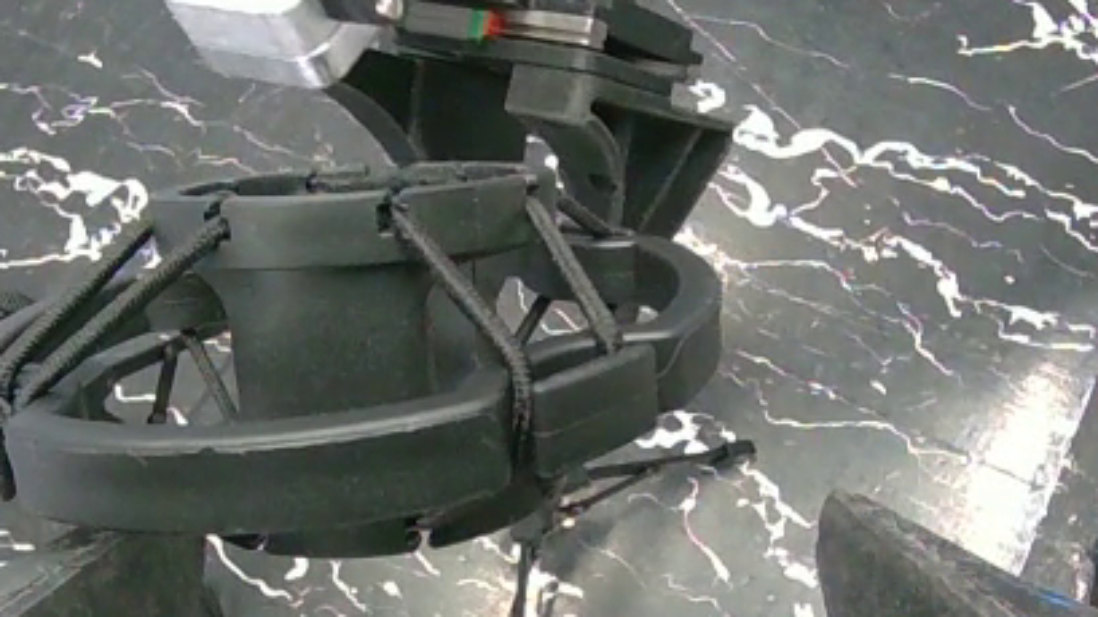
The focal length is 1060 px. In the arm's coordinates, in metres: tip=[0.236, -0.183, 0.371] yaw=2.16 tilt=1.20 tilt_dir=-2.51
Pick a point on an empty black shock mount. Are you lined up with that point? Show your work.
Empty black shock mount: pixel (326, 366)
Spot straight below the gripper: (509, 515)
Offset right in the image ≈ -0.014 m
Offset up in the image ≈ 0.007 m
Image right, in the arm's axes = (cos(yaw), sin(yaw)) = (cos(2.16), sin(2.16)) = (-0.556, 0.831)
Image up, in the arm's axes = (-sin(yaw), cos(yaw)) = (-0.831, -0.556)
Move = offset right × image right + offset up × image up = -0.014 × (-0.556, 0.831) + 0.007 × (-0.831, -0.556) = (0.002, -0.016) m
New position = tip + move = (0.236, -0.183) + (0.002, -0.016) = (0.238, -0.199) m
Distance to move = √(0.002² + (-0.016)²) = 0.016 m
Lined up (within 0.02 m)? 0.016 < 0.02, so yes
